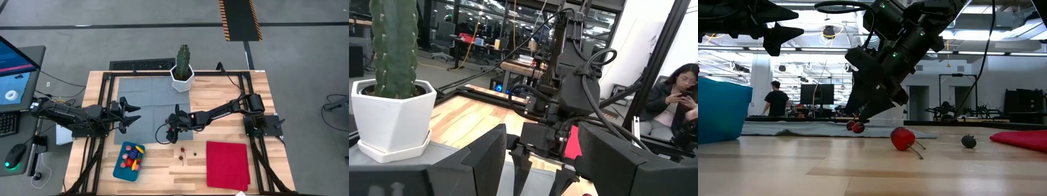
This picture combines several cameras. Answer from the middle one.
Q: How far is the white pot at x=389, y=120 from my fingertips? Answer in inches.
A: 12.7 inches.
